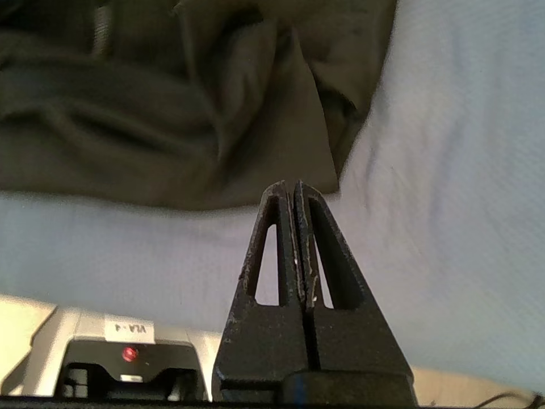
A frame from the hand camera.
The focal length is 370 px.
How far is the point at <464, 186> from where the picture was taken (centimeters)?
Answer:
about 36.2 cm
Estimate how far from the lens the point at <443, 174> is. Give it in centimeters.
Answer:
about 36.3 cm
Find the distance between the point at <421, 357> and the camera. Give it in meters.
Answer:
about 0.380 m
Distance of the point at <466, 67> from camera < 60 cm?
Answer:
yep
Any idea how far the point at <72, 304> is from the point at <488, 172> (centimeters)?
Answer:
about 46.7 cm
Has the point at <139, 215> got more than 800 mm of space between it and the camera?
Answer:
nope
